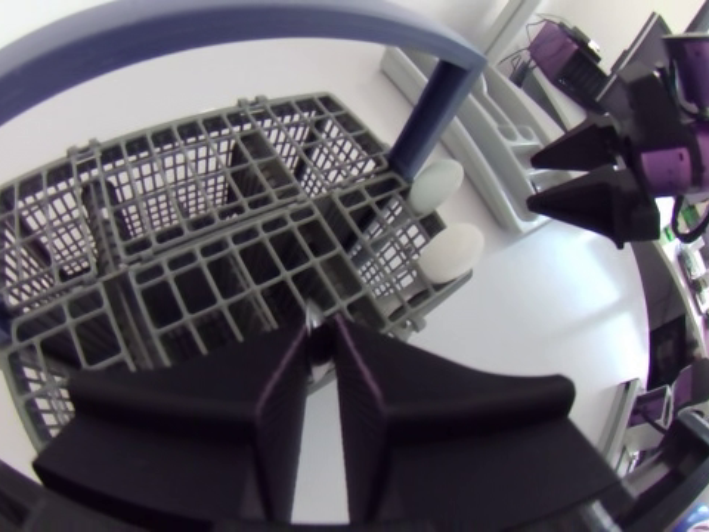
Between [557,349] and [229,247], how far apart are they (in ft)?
1.294

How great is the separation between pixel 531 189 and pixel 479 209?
0.093 metres

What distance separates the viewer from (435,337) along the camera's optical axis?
11.53 inches

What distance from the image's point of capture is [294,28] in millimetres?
60

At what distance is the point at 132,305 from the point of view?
0.105m

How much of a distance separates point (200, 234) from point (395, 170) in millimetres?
110

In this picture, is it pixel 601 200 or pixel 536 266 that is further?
pixel 536 266

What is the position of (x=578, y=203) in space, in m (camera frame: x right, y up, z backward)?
(0.159, 0.040, -0.195)

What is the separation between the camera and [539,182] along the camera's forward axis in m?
0.474

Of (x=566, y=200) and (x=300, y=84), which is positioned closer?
(x=566, y=200)

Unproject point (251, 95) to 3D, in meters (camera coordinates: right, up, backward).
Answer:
(-0.117, 0.198, -0.340)

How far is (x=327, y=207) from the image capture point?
16.0cm

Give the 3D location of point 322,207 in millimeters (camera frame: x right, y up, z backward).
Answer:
(-15, 28, -158)

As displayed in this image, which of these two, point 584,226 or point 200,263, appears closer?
point 200,263

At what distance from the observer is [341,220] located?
160 millimetres

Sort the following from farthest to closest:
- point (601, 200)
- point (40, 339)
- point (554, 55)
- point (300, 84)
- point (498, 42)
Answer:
1. point (554, 55)
2. point (498, 42)
3. point (300, 84)
4. point (601, 200)
5. point (40, 339)

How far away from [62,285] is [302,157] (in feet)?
0.433

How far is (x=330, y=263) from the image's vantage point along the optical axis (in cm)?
15.1

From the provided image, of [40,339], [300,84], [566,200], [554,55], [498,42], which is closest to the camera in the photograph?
[40,339]

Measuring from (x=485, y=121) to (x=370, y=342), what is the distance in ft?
1.510

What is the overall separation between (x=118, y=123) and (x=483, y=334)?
432mm

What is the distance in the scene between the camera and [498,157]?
432 mm

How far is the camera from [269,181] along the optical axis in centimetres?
15.7
